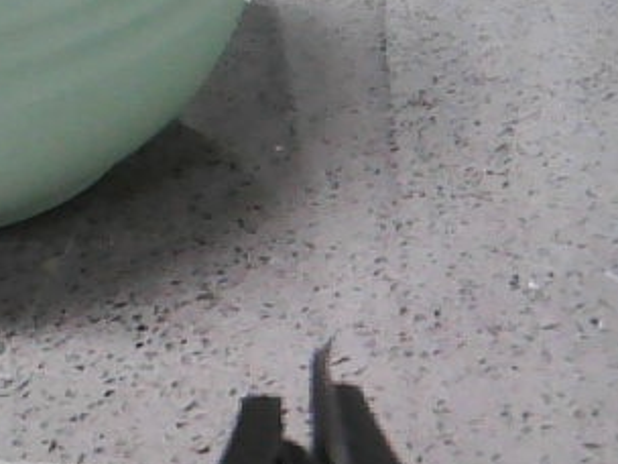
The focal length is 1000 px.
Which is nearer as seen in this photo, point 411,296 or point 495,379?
point 495,379

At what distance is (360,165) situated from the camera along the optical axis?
27.2 cm

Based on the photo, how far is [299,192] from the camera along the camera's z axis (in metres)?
0.26

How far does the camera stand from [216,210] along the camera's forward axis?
26.1 centimetres

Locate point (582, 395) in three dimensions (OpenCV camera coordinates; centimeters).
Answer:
(5.2, 3.1, 19.6)

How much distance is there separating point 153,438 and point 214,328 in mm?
33

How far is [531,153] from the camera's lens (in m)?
0.27

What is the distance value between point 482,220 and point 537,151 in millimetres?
35

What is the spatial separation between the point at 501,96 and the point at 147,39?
121mm

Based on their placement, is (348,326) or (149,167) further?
(149,167)

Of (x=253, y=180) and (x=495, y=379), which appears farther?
(x=253, y=180)

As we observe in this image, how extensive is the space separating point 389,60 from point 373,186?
0.07m

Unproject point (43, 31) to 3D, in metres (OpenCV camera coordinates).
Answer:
(-0.051, -0.039, 0.192)

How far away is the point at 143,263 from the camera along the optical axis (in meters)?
0.24

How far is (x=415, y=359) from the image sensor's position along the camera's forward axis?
0.21 meters

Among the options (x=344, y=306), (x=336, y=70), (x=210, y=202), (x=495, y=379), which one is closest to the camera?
(x=495, y=379)

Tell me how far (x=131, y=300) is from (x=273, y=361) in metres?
0.04

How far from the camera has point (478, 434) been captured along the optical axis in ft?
0.62

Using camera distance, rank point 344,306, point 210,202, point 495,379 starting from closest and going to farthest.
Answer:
1. point 495,379
2. point 344,306
3. point 210,202

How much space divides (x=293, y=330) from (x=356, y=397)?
0.11 m

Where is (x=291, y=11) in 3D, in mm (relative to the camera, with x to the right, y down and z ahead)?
(-6, -81, 363)

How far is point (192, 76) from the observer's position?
9.58 inches

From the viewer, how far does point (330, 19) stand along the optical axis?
13.93 inches
